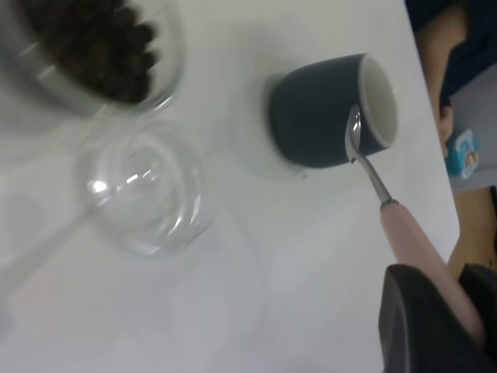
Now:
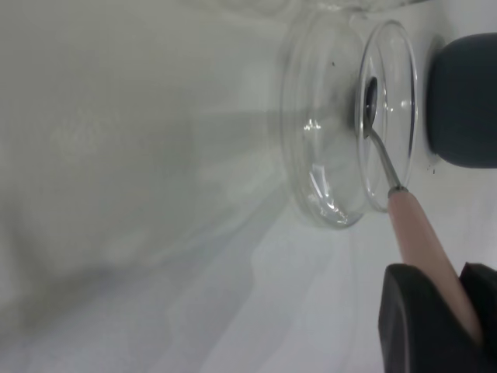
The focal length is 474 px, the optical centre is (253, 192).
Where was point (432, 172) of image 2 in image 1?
[302, 177]
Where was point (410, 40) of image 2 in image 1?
[236, 95]
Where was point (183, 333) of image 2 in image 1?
[47, 355]
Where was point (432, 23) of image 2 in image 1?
[263, 70]
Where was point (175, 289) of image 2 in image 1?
[33, 331]
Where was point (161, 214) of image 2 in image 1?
[8, 292]
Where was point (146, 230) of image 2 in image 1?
out of view
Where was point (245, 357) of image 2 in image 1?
[110, 359]
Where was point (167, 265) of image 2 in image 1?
[21, 319]
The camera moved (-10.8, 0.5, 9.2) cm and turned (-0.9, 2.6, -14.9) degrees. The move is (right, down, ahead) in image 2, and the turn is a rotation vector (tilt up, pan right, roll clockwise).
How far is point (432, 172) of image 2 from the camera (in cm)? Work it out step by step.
Same point in image 1: (302, 177)
Lens distortion: small
Without the rotation = (302, 177) rotated by (0.9, -2.6, 14.9) degrees = (284, 180)
Disparity in x = 284 - 432 = -148 px
Pixels from centre = 284 - 253 = 31 px
Depth = (focal length · move right - pixels from centre · move ahead) / disparity = (474 · (-10.8) - 31 · 9.2) / (-148) = (-5119.2 - 285.2) / (-148) = -5404.4 / (-148) = 36.5 cm
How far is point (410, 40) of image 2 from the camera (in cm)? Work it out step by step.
Same point in image 1: (236, 95)
Lens distortion: small
Without the rotation = (236, 95) rotated by (0.9, -2.6, 14.9) degrees = (241, 83)
Disparity in x = 241 - 410 = -169 px
Pixels from centre = 241 - 253 = -12 px
Depth = (focal length · move right - pixels from centre · move ahead) / disparity = (474 · (-10.8) - (-12) · 9.2) / (-169) = (-5119.2 - (-110.4)) / (-169) = -5008.8 / (-169) = 29.6 cm
